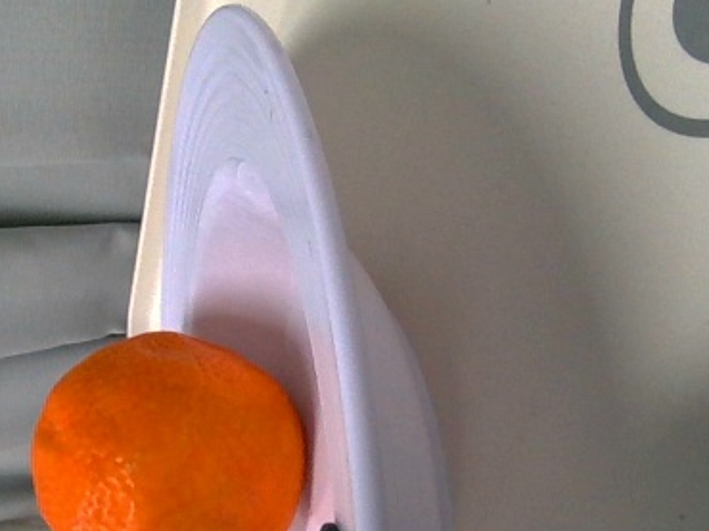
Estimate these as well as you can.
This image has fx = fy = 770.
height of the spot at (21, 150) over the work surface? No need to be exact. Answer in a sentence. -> The spot at (21, 150) is 5 cm above the work surface.
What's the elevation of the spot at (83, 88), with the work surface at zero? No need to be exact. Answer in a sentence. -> Relative to the work surface, the height of the spot at (83, 88) is 3 cm.
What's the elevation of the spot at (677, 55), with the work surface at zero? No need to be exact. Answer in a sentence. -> The spot at (677, 55) is 0 cm above the work surface.
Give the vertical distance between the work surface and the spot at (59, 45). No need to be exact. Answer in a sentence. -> The spot at (59, 45) is 4 cm above the work surface.
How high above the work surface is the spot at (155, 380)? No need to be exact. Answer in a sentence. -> Relative to the work surface, the height of the spot at (155, 380) is 5 cm.
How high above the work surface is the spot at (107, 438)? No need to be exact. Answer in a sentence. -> Relative to the work surface, the height of the spot at (107, 438) is 6 cm.
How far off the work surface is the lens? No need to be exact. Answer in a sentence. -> The lens's height over the work surface is 9 cm.
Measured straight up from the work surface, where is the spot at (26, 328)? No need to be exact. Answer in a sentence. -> The spot at (26, 328) is 5 cm above the work surface.
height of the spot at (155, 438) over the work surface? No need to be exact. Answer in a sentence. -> Measured up from the work surface, the spot at (155, 438) is at 5 cm.
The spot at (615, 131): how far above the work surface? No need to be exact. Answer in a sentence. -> Measured up from the work surface, the spot at (615, 131) is at 0 cm.
